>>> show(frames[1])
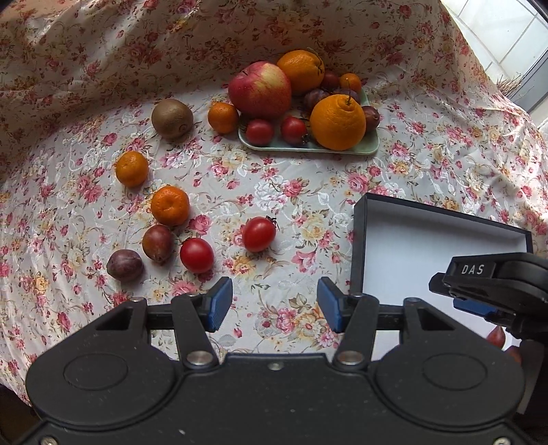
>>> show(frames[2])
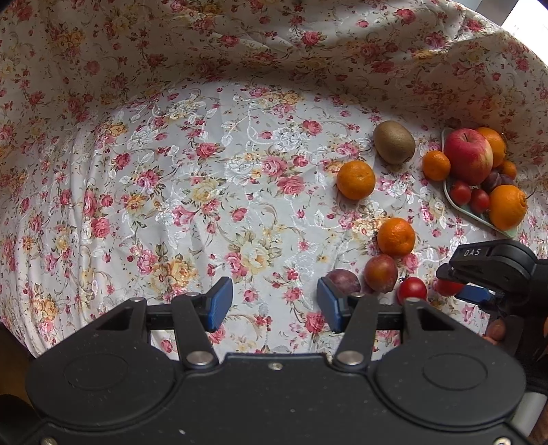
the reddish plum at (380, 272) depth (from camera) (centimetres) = 23.1
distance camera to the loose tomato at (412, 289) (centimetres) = 23.1
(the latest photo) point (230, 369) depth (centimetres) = 5.5
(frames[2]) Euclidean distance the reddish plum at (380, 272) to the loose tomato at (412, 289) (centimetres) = 4.4
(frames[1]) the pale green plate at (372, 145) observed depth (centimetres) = 32.0
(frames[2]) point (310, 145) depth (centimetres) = 30.0
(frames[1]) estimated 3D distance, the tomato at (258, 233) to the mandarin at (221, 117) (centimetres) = 15.2
